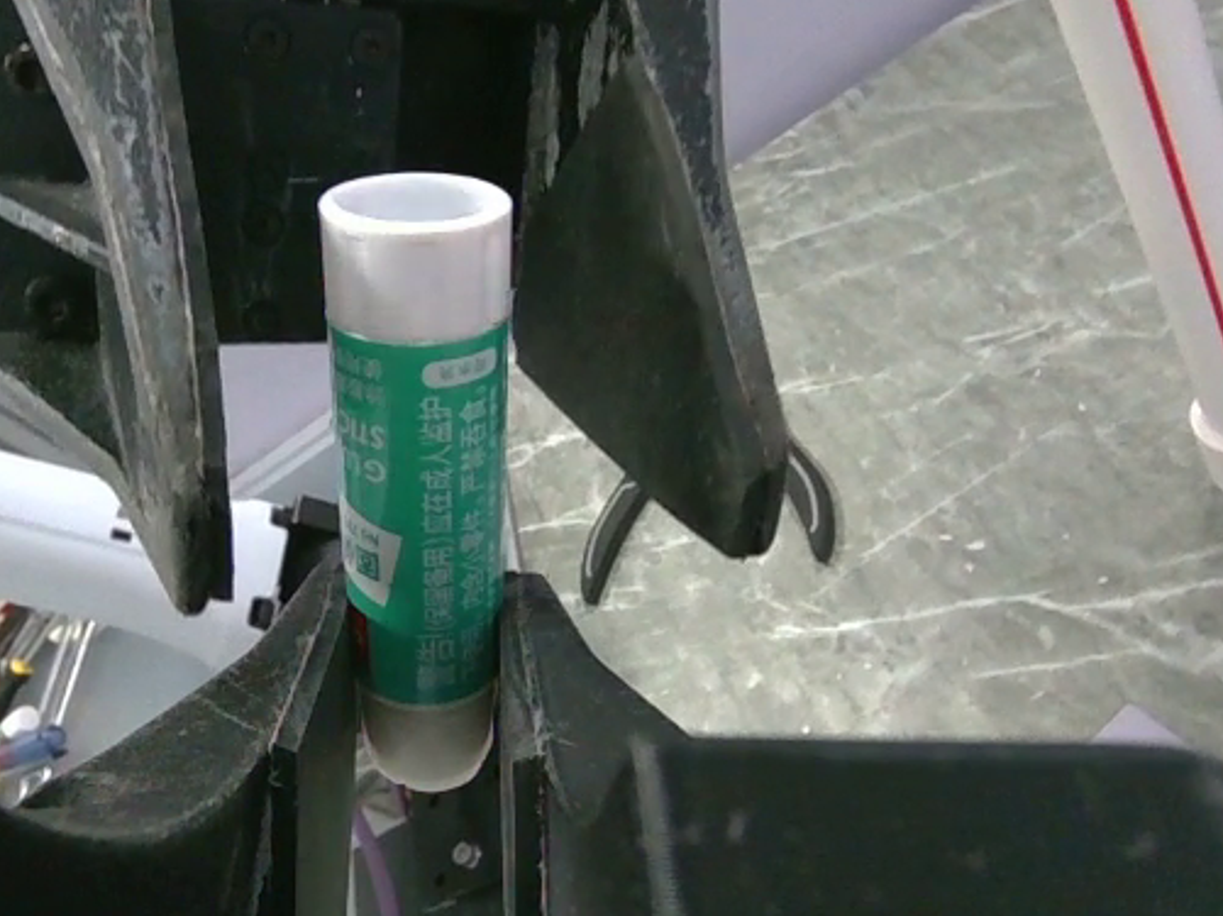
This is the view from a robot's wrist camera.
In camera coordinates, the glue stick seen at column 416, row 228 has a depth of 0.101 metres.
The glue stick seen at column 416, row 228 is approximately 0.018 metres in width.
